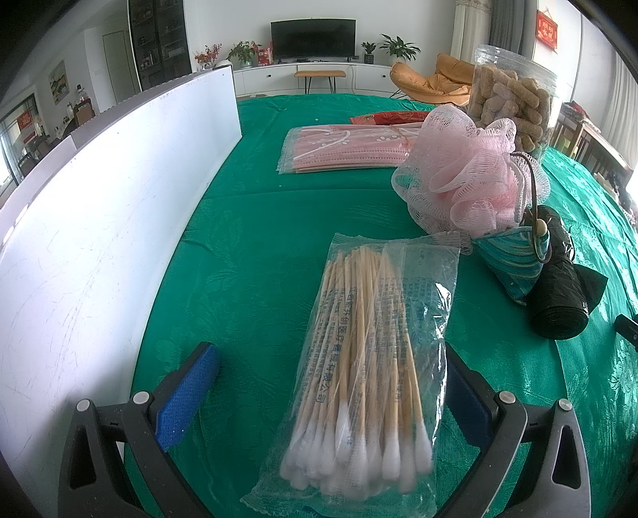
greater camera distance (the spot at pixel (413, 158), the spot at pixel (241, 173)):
the spot at pixel (241, 173)
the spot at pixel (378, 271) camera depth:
11 cm
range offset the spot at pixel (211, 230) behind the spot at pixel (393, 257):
4 cm
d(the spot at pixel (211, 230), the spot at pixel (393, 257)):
12 cm
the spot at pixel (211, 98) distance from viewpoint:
16 cm
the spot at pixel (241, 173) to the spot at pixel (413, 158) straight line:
15 cm
